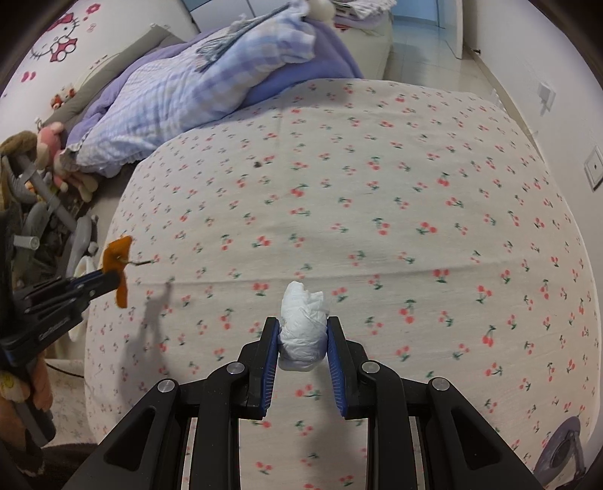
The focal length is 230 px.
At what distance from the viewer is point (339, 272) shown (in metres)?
0.19

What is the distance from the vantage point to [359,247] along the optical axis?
0.19m

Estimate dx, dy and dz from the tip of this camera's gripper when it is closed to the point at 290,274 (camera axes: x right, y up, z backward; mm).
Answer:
(-12, 29, -68)

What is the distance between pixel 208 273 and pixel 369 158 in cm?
20.8

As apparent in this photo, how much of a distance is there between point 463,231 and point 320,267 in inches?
5.39

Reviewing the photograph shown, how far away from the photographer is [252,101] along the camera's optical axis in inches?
12.71

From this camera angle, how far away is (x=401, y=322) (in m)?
0.16

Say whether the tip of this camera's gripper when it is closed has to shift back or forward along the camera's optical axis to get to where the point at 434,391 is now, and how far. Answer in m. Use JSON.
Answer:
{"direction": "back", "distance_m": 0.071}

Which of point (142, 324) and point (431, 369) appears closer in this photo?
point (431, 369)

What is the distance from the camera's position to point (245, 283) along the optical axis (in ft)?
0.67

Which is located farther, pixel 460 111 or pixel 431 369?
pixel 460 111

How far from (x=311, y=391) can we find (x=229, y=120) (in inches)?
16.06

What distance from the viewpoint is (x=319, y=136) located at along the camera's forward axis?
25.6 cm

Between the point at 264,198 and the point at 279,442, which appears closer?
the point at 279,442

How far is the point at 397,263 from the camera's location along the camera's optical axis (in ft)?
0.59

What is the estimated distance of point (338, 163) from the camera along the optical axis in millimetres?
233

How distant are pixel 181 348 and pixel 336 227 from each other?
19.0cm

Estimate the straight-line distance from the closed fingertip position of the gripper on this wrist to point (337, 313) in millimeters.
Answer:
54

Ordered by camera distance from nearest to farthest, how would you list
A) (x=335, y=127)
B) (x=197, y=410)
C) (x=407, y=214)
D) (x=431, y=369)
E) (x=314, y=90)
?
(x=197, y=410), (x=431, y=369), (x=407, y=214), (x=335, y=127), (x=314, y=90)

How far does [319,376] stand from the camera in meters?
0.16

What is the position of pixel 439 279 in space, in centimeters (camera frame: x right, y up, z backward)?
(11.1, -1.1, -16.6)

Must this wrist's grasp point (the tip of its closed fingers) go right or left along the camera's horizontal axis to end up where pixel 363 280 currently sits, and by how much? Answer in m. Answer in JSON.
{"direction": "right", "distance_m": 0.047}

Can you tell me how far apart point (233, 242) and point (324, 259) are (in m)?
0.09

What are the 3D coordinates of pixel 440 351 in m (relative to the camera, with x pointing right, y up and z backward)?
(0.104, -0.065, -0.146)

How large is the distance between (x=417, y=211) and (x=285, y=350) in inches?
6.66

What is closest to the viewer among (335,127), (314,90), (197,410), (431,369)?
(197,410)

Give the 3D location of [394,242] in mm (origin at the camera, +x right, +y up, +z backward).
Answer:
(78, 20, -187)
